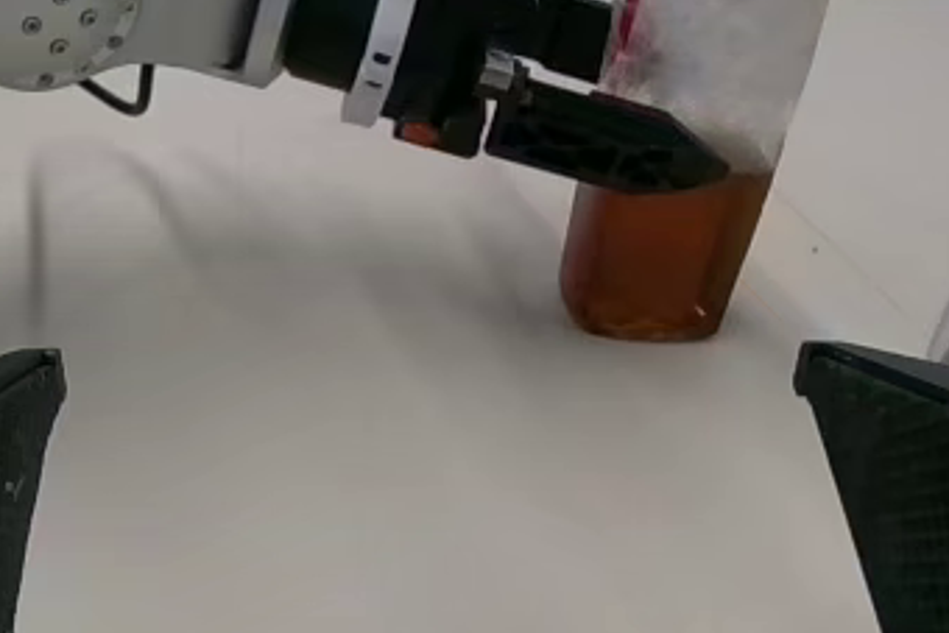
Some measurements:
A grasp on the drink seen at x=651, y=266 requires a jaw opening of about 6 centimeters.
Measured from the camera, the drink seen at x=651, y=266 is 36 centimeters away.
